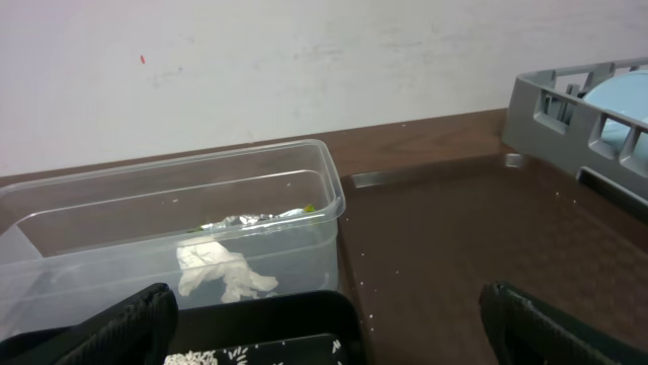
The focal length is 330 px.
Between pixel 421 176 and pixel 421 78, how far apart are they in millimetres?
235

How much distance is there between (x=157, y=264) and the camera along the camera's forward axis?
8.98 inches

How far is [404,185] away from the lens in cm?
44.0

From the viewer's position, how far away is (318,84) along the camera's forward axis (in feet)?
1.883

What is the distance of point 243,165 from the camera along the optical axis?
339 millimetres

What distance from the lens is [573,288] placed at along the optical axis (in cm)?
28.1

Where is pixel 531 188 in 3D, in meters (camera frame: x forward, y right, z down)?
(0.411, 0.257, 0.006)

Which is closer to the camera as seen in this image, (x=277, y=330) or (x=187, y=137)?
(x=277, y=330)

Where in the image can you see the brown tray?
[456,243]

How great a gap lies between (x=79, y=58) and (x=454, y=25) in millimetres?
608

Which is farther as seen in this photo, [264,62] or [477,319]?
[264,62]

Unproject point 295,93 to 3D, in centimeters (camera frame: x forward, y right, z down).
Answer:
(57.6, -5.5, -15.7)

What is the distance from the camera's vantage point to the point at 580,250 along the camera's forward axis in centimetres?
31.7

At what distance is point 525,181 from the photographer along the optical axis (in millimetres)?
423

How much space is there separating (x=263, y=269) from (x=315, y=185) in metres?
0.123

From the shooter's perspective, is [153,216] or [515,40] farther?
[515,40]

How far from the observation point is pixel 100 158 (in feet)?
1.922

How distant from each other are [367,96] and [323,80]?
86 millimetres
